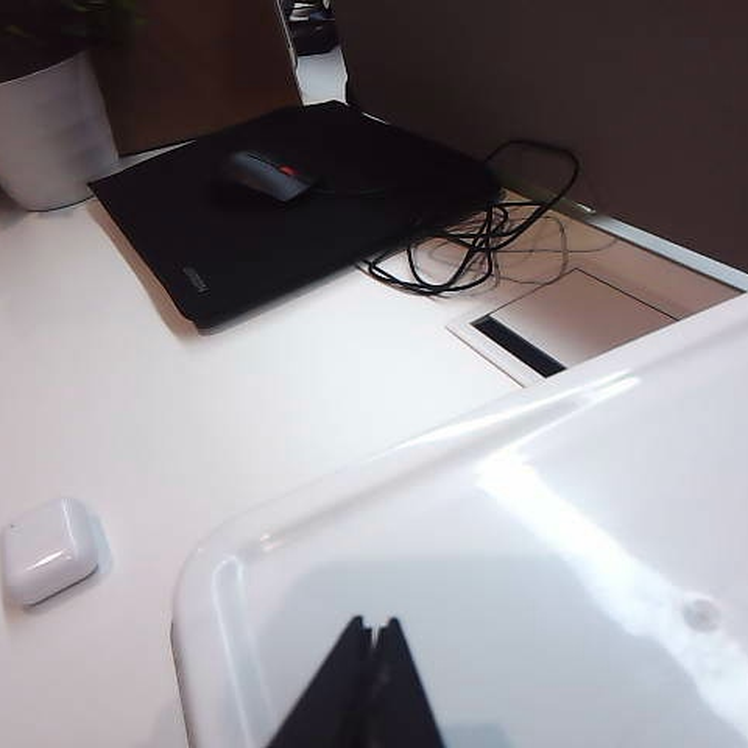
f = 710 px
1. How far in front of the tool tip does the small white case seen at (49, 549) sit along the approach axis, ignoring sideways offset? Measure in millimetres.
The small white case seen at (49, 549) is 186mm ahead.
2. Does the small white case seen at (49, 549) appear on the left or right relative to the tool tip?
It's left for the small white case seen at (49, 549).
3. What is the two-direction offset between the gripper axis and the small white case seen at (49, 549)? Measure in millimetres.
The sideways and vertical offset from the gripper's axis to the small white case seen at (49, 549) is 189mm to the left and 175mm down.
